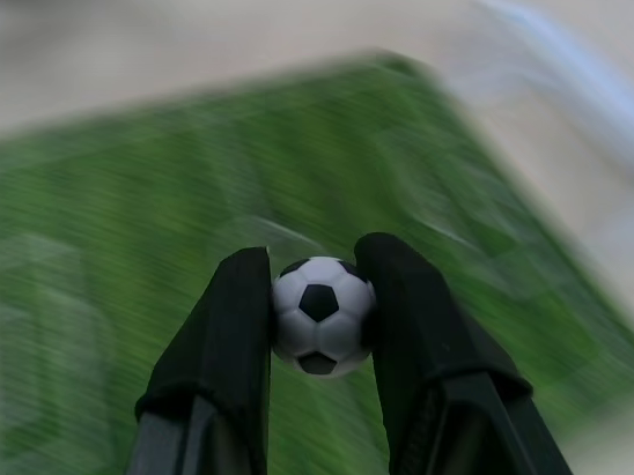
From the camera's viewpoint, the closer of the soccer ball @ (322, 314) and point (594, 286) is the soccer ball @ (322, 314).
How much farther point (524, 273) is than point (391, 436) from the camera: thirteen centimetres.
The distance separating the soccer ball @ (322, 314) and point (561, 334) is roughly fifteen centimetres.
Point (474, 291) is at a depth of twenty centimetres.
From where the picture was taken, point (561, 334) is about nineteen centimetres away.
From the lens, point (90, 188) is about twenty centimetres away.
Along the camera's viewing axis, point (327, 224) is twenty-one centimetres out.
